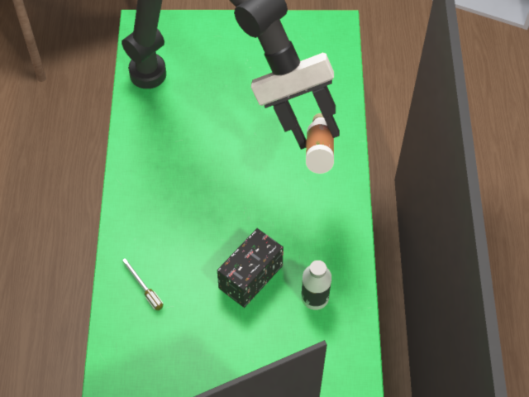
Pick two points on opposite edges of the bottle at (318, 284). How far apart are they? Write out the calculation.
Real size ≈ 5.2 cm
Opposite edges: (302, 283), (330, 286)
Size in the image = √((330 − 302)² + (286 − 283)²) = 28 px
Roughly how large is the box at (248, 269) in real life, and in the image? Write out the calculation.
Real size ≈ 13.8 cm
Opposite edges: (226, 294), (274, 241)
Size in the image = √((274 − 226)² + (294 − 241)²) = 72 px
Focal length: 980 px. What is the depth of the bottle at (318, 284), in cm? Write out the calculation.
Distance = focal length × real size / size in the image = 980 × 5.2 / 28 = 182.0 cm
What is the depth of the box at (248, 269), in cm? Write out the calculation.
Distance = focal length × real size / size in the image = 980 × 13.8 / 72 = 187.8 cm
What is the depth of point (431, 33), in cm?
227.5
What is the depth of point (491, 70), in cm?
312.3
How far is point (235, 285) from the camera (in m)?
1.816
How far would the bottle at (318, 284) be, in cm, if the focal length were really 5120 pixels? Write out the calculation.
Distance = focal length × real size / size in the image = 5120 × 5.2 / 28 = 950.9 cm
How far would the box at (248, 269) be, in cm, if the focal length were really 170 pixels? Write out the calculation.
Distance = focal length × real size / size in the image = 170 × 13.8 / 72 = 32.6 cm
